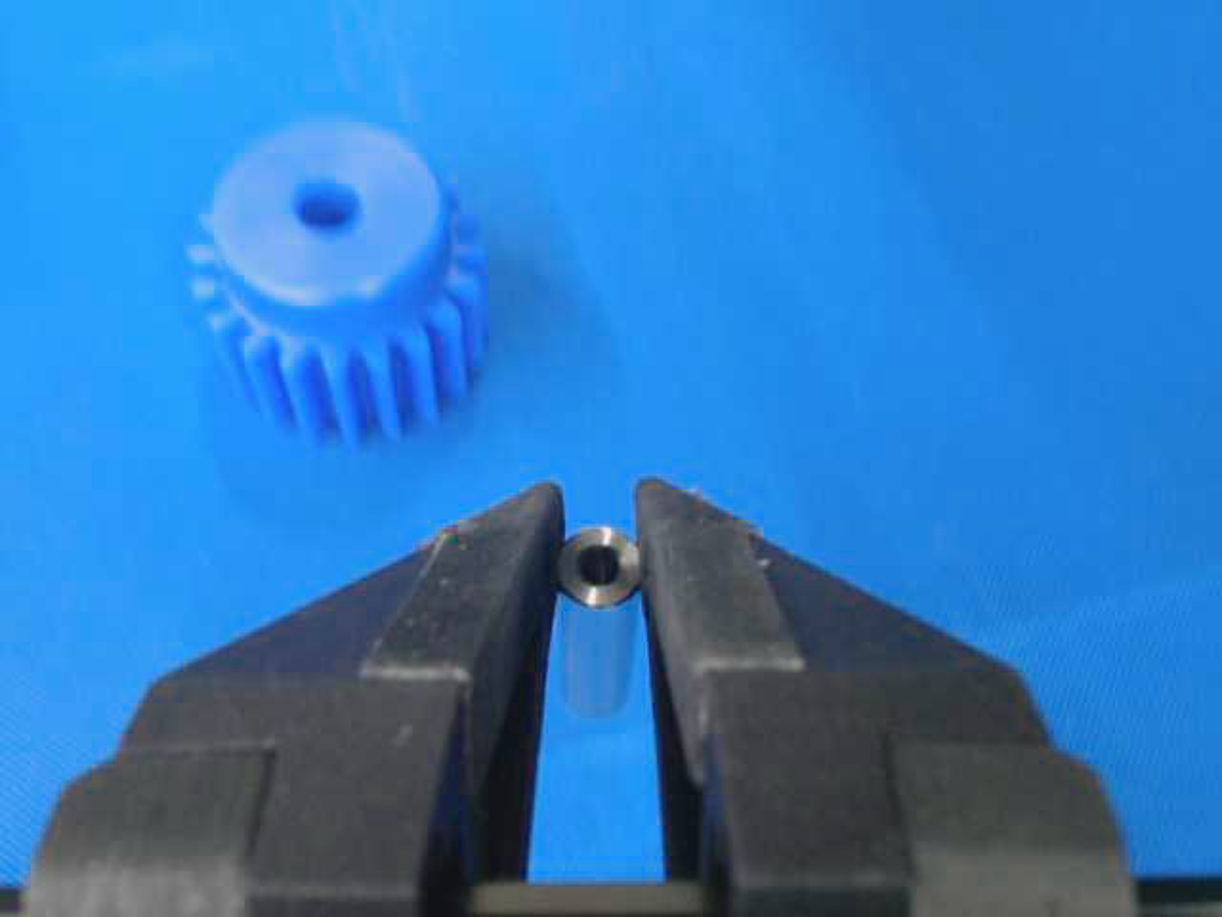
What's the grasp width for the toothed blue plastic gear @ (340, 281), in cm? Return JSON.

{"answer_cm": 6.2}

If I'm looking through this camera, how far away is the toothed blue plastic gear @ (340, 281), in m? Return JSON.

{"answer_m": 0.253}

